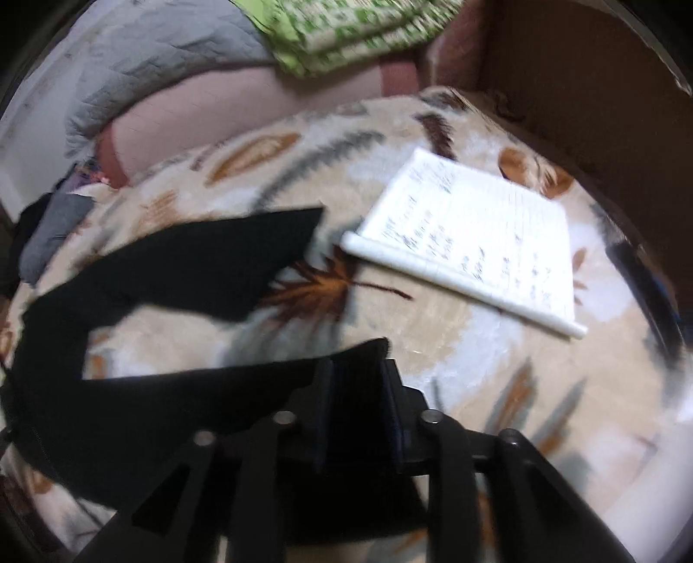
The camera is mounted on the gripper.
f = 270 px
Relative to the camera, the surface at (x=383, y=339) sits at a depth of 16.4 centimetres.
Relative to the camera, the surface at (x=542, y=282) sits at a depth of 17.4 centimetres.
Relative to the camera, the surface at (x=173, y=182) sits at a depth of 32.4 centimetres.
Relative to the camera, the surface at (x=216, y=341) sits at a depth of 17.6 centimetres.
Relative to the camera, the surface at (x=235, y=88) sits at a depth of 37.0 centimetres.
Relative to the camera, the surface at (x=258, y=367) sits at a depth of 15.8 centimetres.
